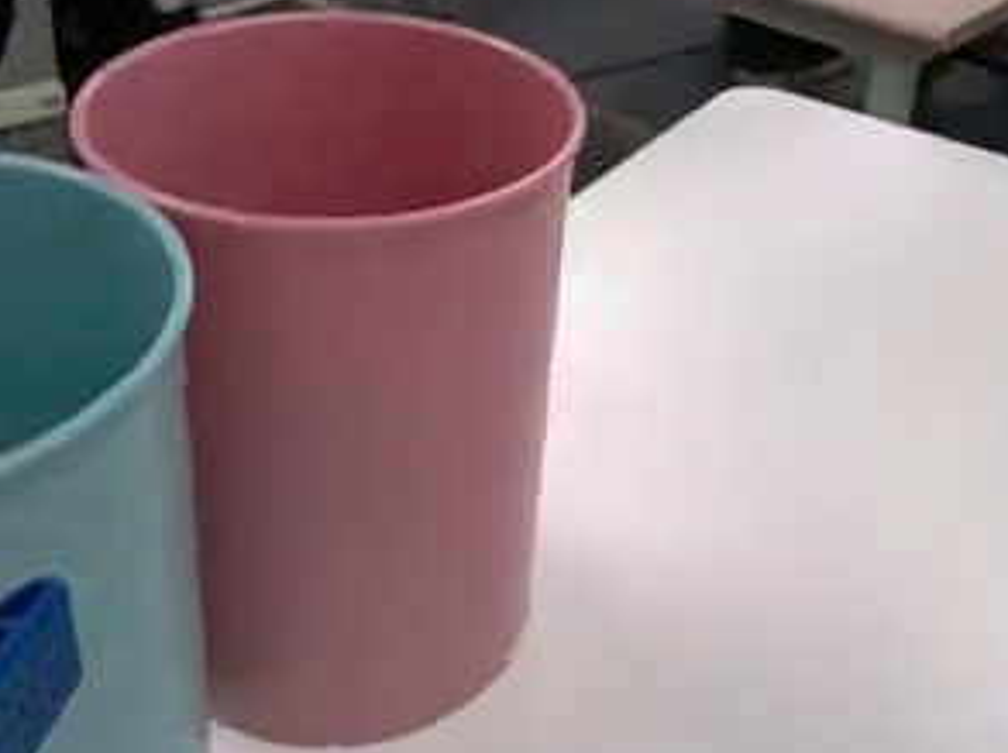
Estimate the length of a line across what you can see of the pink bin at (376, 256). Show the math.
True span ≈ 26.4 cm
Opposite edges: (302, 14), (470, 698)
Span in the image = √((470 - 302)² + (698 - 14)²) = 704 px
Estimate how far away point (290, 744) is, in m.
0.487
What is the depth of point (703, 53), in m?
3.360
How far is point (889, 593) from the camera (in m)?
0.578
